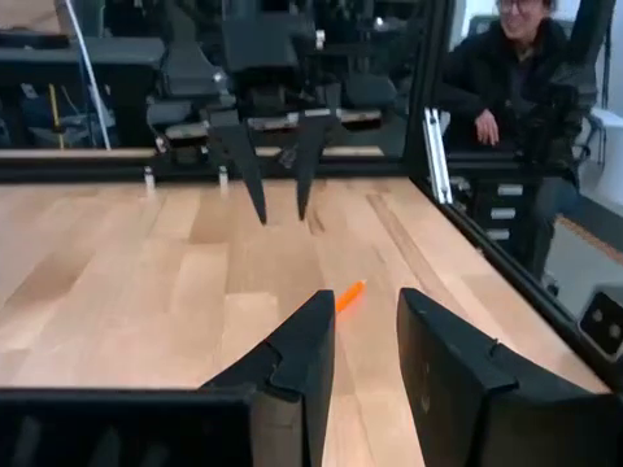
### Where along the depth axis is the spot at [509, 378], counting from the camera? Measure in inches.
Roughly 2.4in from the viewpoint.

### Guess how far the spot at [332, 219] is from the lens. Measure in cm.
Maybe 54.6cm.

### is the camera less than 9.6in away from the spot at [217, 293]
No.

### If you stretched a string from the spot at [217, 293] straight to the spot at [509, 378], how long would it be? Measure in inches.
It's about 14.0in.

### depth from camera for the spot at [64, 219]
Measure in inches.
The spot at [64, 219] sits about 20.8in away.

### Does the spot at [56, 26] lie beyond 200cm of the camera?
No.

